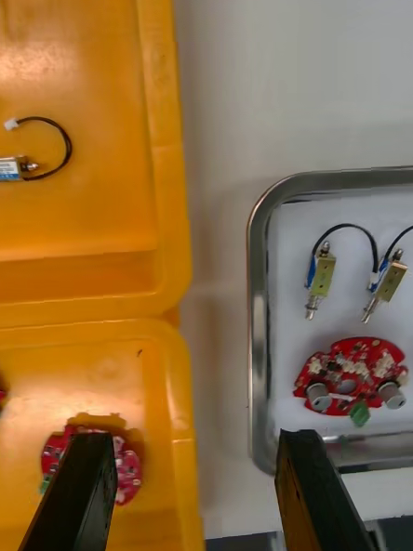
### Of the point at (361,405) and the point at (288,138), which lies nearer to the camera?
The point at (288,138)

### Figure out whether the point at (327,88) or the point at (353,500) is nearer the camera.
The point at (327,88)

### Between the point at (179,53) and the point at (326,249), which is nearer the lens?
The point at (179,53)

### Find out if the point at (326,295) is farther than 70 centimetres from the camera
(Y/N)
N

